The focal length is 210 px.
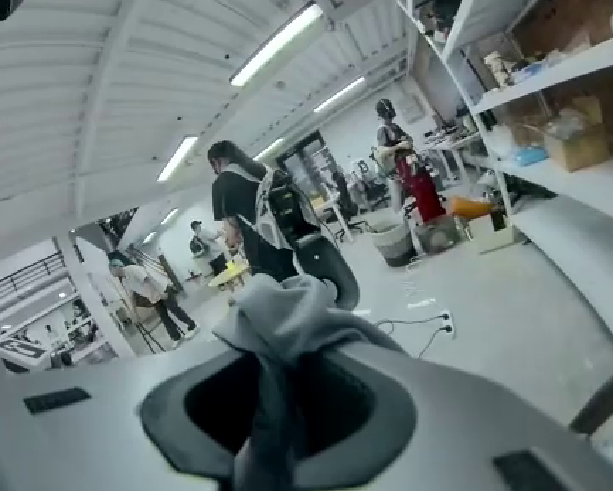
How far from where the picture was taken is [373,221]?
3.958 meters

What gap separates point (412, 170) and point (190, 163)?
3.524 meters

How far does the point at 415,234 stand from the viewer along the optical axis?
1974 millimetres

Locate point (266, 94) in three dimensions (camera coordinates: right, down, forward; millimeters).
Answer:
(-648, -2632, 3126)

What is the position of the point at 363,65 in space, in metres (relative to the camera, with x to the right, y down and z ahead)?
(1.242, -3.619, 3.446)

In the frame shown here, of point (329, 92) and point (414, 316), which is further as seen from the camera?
point (329, 92)

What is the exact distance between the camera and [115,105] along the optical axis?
1.466 meters

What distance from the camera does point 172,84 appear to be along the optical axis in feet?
5.736

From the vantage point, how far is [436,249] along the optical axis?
184.3 cm

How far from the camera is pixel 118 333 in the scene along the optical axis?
269.6cm

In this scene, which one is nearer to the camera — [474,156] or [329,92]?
[474,156]

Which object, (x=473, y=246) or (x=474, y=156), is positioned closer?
(x=473, y=246)

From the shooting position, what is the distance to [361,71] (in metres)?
3.518

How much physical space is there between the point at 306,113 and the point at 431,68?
9.902 feet

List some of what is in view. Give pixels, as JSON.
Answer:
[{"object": "cloth", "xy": [292, 316]}]

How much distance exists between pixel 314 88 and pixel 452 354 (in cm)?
479.3

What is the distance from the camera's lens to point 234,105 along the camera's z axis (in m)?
2.762

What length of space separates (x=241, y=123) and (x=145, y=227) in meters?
3.443
